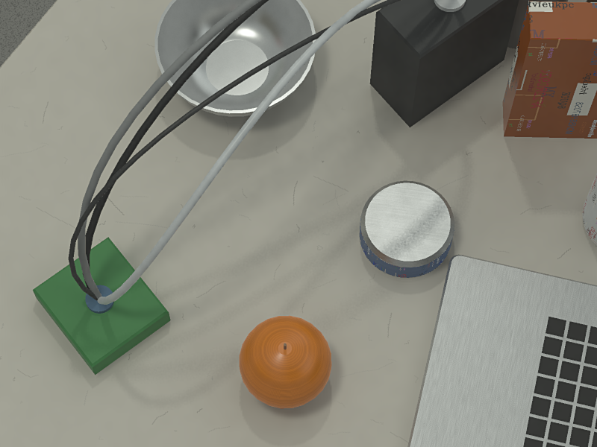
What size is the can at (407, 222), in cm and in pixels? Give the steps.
Actual span ≈ 8.8 cm
Edges: (407, 181), (407, 277)
Span in the image = 277 - 181 = 96 px
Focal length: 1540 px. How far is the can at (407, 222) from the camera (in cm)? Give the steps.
Distance from the camera = focal length × actual span / span in the image = 1540 × 8.8 / 96 = 141.2 cm
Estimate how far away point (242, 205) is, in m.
1.427
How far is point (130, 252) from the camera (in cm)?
140.9
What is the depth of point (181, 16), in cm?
146.8
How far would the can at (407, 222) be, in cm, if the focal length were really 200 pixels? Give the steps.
Distance from the camera = focal length × actual span / span in the image = 200 × 8.8 / 96 = 18.3 cm
